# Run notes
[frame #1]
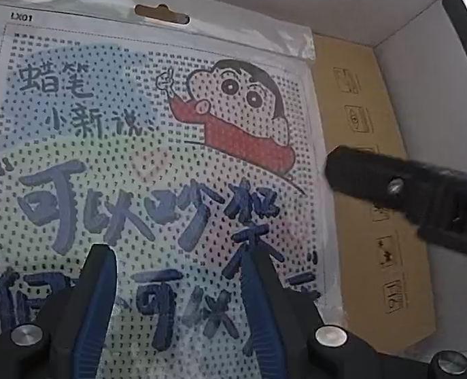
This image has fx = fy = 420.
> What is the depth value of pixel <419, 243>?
25.6 cm.
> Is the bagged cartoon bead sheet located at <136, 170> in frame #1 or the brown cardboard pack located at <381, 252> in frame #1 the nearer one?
The bagged cartoon bead sheet.
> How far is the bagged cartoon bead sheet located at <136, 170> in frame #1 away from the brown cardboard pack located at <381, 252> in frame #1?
15.3 cm.
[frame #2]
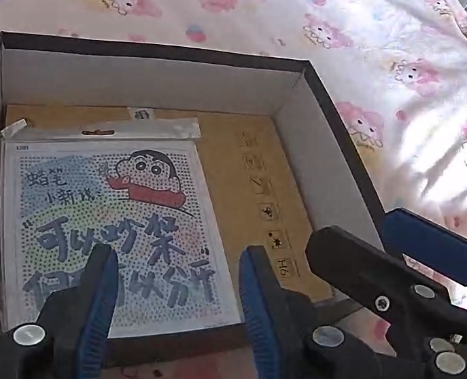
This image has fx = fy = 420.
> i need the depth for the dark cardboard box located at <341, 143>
36.8 cm.
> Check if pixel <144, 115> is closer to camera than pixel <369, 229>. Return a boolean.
False
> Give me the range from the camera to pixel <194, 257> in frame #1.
15.5 cm.
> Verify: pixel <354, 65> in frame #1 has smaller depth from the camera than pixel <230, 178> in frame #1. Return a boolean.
False
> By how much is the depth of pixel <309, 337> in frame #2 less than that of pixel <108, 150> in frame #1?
7.2 cm.
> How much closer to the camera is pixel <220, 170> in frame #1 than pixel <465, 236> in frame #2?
31.4 cm.
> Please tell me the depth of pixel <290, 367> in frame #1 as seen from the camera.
7.6 cm.
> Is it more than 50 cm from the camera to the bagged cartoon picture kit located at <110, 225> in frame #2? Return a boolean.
False
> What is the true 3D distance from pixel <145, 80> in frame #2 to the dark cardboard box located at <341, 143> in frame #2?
18.6 cm.
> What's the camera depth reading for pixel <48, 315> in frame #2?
8.5 cm.
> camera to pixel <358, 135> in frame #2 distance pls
51.8 cm.
